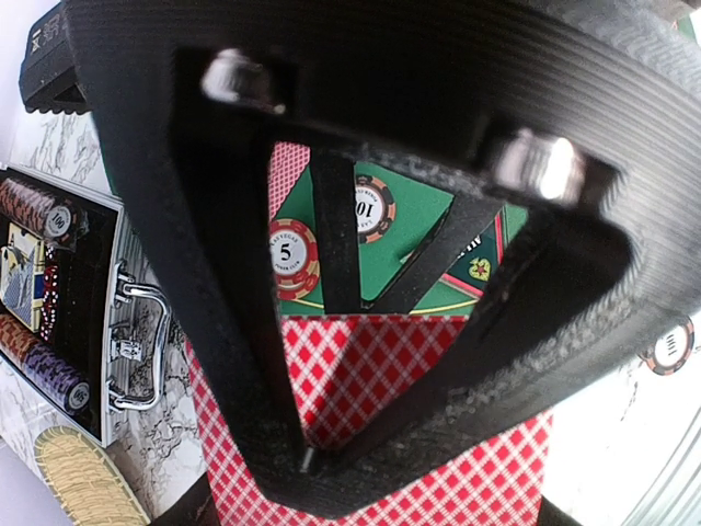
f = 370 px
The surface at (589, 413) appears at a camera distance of 0.201 m.
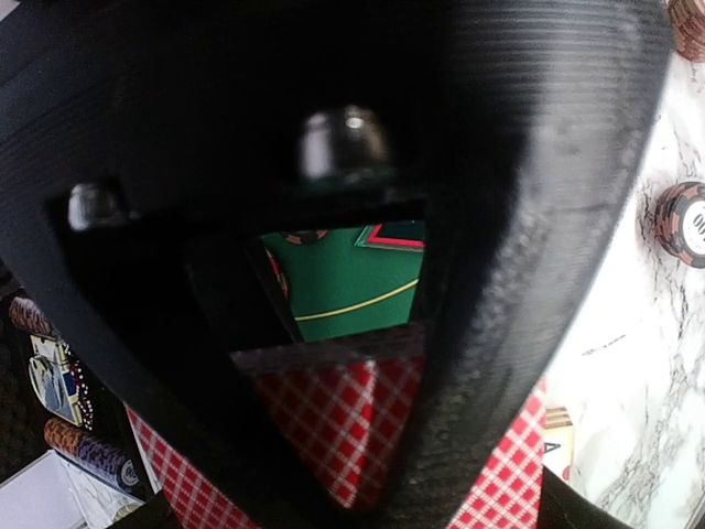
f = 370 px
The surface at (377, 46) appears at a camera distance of 0.023 m.
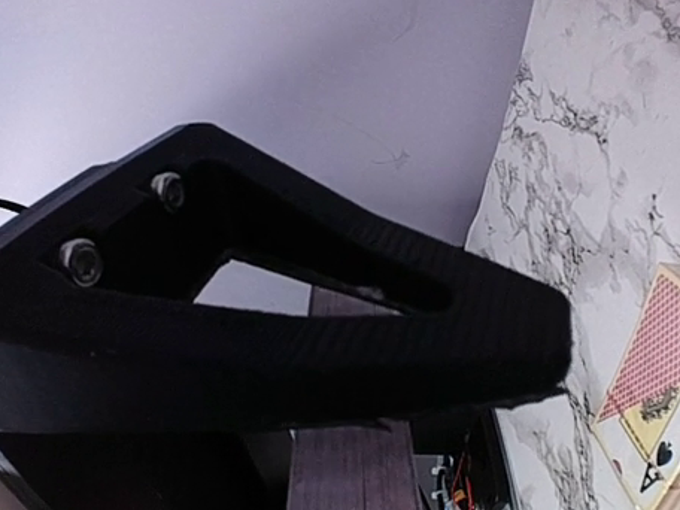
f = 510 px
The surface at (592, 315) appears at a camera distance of 0.274 m.
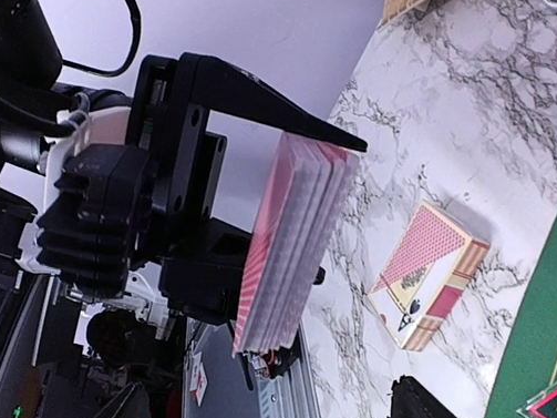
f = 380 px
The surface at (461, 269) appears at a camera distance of 0.222 m.
